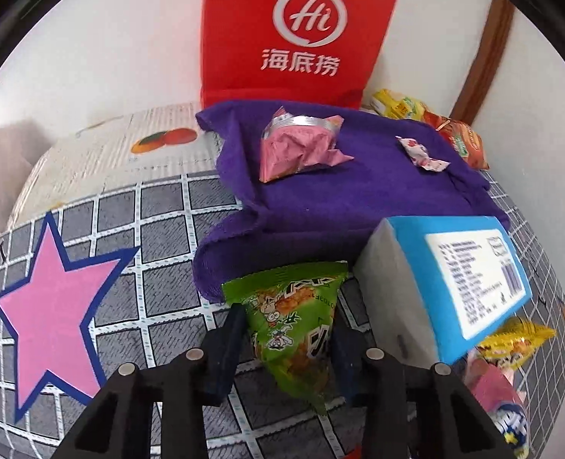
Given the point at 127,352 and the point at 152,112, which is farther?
the point at 152,112

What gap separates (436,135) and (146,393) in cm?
44.2

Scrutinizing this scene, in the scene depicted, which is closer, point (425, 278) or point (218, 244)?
point (425, 278)

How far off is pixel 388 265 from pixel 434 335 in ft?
0.155

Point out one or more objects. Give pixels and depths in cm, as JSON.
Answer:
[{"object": "small red-and-white sweet packet", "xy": [421, 157], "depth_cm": 26.4}, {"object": "purple towel", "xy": [326, 192], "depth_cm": 20.5}, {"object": "blue tissue pack", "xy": [459, 283], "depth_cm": 9.8}, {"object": "green snack bag", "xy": [292, 321], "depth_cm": 9.3}, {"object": "crumpled pink packet", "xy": [299, 150], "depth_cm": 18.6}]

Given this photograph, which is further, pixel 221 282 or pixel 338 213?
pixel 338 213

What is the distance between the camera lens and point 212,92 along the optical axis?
0.759ft

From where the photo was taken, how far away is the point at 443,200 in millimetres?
242

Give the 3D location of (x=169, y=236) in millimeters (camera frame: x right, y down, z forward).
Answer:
(-81, 4, 156)

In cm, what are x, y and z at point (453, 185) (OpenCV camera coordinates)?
(24.5, -6.9, 26.7)

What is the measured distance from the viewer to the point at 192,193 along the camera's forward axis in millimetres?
184

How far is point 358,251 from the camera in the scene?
14.5 cm

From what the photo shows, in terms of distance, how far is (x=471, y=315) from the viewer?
0.290 ft

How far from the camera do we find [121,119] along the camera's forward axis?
0.270m

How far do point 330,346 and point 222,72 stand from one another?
274mm

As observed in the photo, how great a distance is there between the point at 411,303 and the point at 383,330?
0.034 metres

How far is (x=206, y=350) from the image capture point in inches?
3.01

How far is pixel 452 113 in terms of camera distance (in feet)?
1.664
